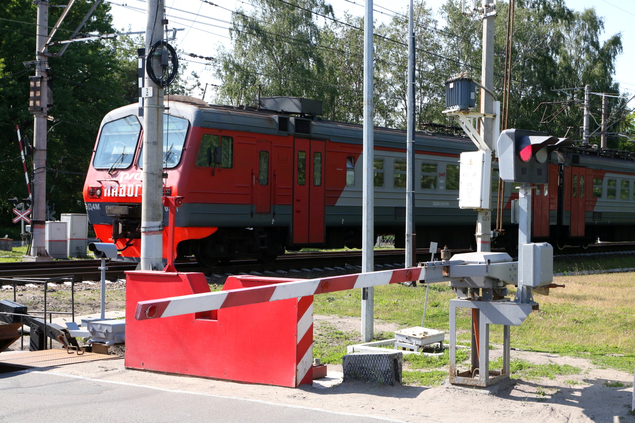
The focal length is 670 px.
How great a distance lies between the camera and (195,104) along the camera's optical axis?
1469cm

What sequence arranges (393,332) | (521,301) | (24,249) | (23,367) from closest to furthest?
(521,301) < (23,367) < (393,332) < (24,249)

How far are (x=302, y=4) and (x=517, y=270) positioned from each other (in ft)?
131

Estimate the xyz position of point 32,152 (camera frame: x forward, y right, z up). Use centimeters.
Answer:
(2116, -898, 186)

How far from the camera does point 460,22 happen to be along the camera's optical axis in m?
44.9

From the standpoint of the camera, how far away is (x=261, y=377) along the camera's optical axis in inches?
270

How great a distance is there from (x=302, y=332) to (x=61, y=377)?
8.55ft

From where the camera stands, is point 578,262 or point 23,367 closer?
point 23,367

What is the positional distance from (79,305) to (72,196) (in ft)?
111

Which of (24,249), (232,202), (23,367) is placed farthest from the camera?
(24,249)

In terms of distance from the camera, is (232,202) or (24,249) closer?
(232,202)

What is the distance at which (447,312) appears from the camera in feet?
37.2

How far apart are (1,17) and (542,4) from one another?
34435 mm

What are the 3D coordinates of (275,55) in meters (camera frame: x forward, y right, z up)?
(42.47, -2.68, 9.89)

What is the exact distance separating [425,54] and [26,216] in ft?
95.0

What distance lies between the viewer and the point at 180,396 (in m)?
6.29

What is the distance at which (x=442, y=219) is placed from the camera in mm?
20078

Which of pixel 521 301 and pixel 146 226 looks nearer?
pixel 521 301

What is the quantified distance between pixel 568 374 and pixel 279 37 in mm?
37228

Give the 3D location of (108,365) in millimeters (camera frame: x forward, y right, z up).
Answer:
(7809, -2426, -1795)

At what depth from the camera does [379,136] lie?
18.0 metres

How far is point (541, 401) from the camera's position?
241 inches

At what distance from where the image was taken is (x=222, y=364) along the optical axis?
707 cm
